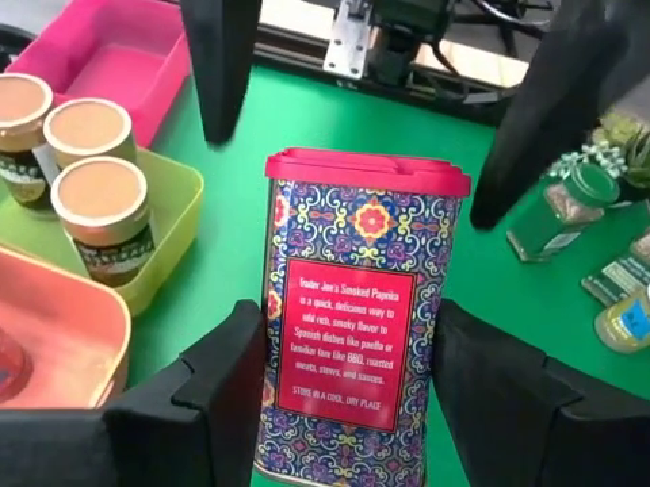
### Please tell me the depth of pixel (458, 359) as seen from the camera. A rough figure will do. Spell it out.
three inches

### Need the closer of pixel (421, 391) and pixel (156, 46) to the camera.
pixel (421, 391)

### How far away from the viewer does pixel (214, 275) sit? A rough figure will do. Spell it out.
fifteen inches

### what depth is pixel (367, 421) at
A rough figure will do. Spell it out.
four inches

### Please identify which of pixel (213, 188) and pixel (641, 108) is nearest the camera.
pixel (213, 188)

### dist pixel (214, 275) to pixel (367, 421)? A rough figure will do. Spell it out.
twelve inches

